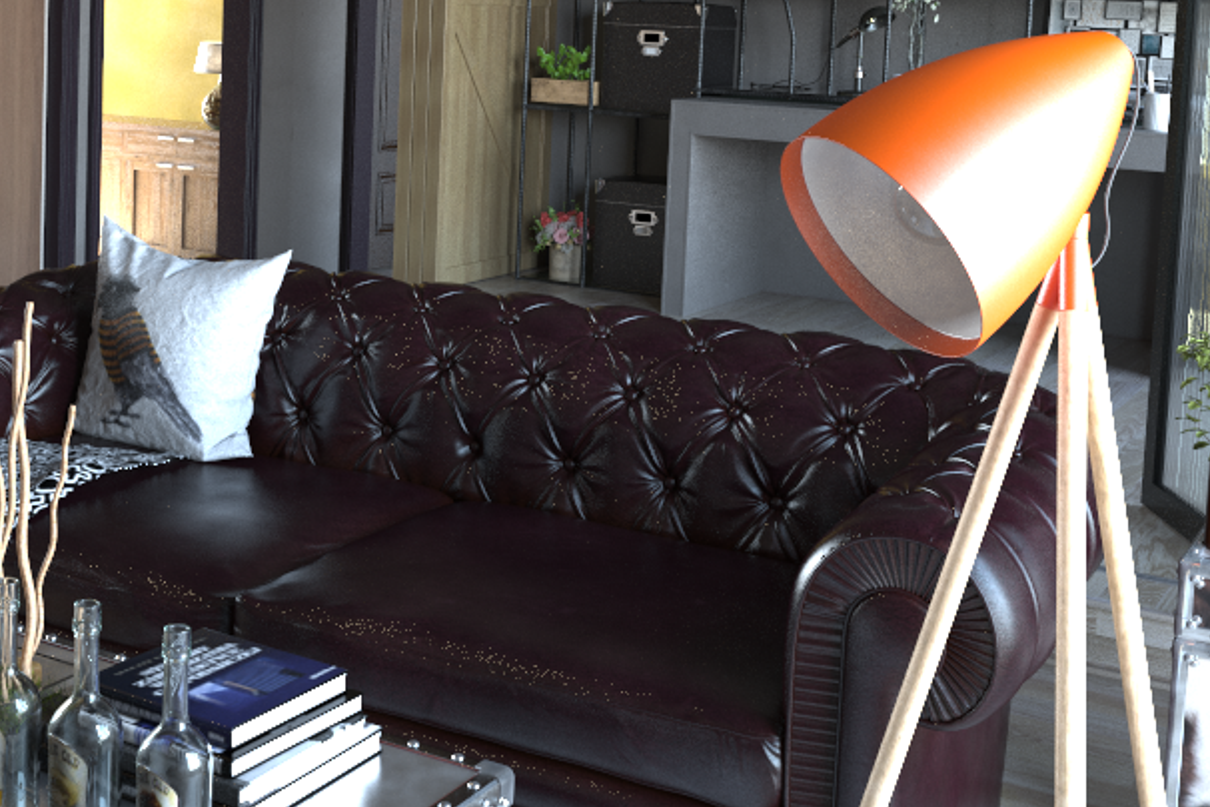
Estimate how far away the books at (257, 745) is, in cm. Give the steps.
Opposite edges: (122, 736), (361, 711)
Actual size ≈ 31.2 cm
Size in the image = √((361 − 122)² + (736 − 711)²) = 240 px
Focal length ≈ 1770 px
Depth = focal length × actual size / size in the image = 1770 × 31.2 / 240 = 230.1 cm
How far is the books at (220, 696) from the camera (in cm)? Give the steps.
Opposite edges: (99, 676), (344, 688)
Actual size ≈ 31.8 cm
Size in the image = √((344 − 99)² + (688 − 676)²) = 245 px
Depth = focal length × actual size / size in the image = 1770 × 31.8 / 245 = 229.7 cm
